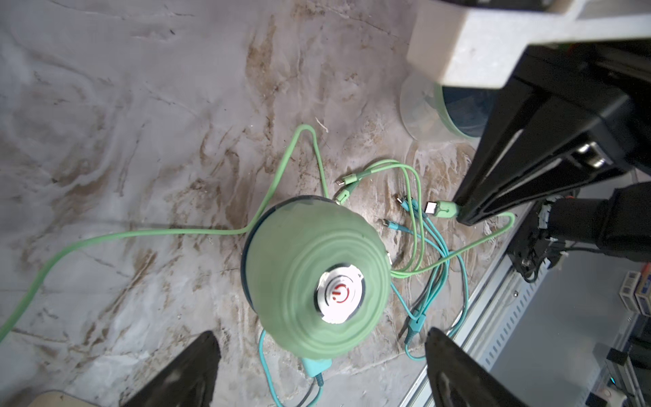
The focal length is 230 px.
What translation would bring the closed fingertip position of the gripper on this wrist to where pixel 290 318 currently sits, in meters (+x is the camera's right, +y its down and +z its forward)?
(-0.014, -0.004, 0.011)

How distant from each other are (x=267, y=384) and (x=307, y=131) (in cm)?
23.5

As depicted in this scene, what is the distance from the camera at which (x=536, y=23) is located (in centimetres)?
6.7

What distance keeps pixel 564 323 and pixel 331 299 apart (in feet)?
1.997

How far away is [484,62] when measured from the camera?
7.2cm

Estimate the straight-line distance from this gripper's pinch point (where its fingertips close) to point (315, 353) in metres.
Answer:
0.026

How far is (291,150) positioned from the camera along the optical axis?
0.213m

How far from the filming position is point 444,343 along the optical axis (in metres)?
0.081

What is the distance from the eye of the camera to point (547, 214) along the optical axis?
0.364m

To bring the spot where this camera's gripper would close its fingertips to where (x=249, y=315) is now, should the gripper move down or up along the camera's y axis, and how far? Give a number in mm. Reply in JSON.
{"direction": "down", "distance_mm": 41}

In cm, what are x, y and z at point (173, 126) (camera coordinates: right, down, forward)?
(-11.6, -6.3, 17.9)

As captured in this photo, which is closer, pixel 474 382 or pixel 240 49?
pixel 474 382

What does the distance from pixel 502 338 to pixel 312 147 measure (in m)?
0.426

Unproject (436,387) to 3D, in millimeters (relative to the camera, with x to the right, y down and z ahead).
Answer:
(43, 61, 85)

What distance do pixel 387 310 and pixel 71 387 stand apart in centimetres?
28.6

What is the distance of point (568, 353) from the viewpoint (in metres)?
0.470

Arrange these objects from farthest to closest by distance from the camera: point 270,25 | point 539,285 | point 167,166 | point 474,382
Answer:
point 539,285
point 270,25
point 167,166
point 474,382

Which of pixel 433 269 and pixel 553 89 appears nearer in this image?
pixel 553 89

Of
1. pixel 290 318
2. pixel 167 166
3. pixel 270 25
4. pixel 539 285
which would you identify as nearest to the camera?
pixel 290 318

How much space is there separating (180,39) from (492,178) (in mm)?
239

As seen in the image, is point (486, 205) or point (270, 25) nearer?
point (486, 205)

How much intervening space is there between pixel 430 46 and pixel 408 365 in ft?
1.096

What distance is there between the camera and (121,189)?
170 millimetres

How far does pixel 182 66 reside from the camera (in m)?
0.178

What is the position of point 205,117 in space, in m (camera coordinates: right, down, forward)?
(-0.095, -0.072, 0.187)

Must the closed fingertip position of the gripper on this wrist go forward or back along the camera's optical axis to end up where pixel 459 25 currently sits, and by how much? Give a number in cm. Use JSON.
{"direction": "back", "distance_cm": 2.9}

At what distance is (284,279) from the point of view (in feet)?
0.346
